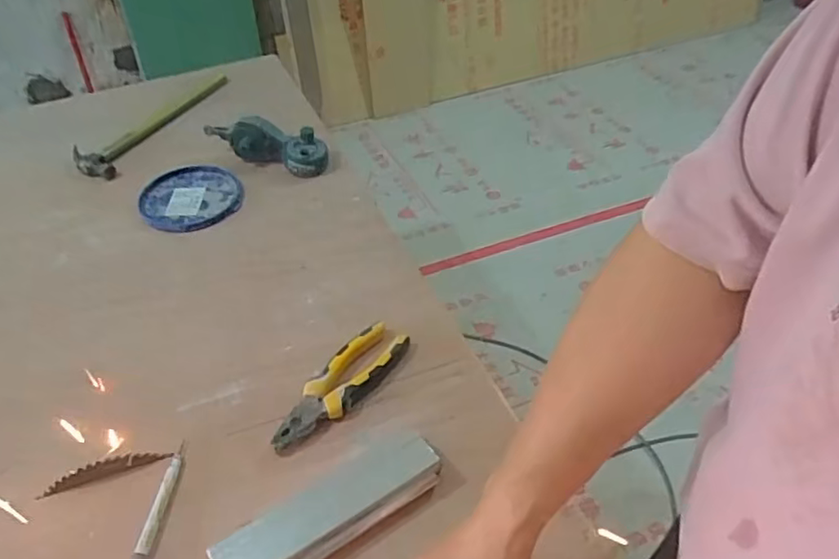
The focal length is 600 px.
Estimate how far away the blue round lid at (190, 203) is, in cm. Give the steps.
Edges: (139, 211), (242, 185)
Real size across the line of sight ≈ 16.5 cm
Apparent size = √((242 - 139)² + (211 - 185)²) = 106 px
Distance from the camera = focal length · real size / apparent size = 600 · 16.5 / 106 = 93.4 cm
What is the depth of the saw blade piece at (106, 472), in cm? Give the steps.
Edges: (38, 497), (174, 453)
Real size across the line of sight ≈ 14.1 cm
Apparent size = √((174 - 38)² + (497 - 453)²) = 143 px
Distance from the camera = focal length · real size / apparent size = 600 · 14.1 / 143 = 59.2 cm
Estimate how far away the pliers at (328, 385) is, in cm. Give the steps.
Edges: (279, 454), (397, 335)
Real size across the line of sight ≈ 18.3 cm
Apparent size = √((397 - 279)² + (454 - 335)²) = 168 px
Distance from the camera = focal length · real size / apparent size = 600 · 18.3 / 168 = 65.4 cm
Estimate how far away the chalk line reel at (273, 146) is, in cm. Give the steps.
Edges: (203, 130), (329, 156)
Real size across the line of sight ≈ 20.5 cm
Apparent size = √((329 - 203)² + (156 - 130)²) = 129 px
Distance from the camera = focal length · real size / apparent size = 600 · 20.5 / 129 = 95.3 cm
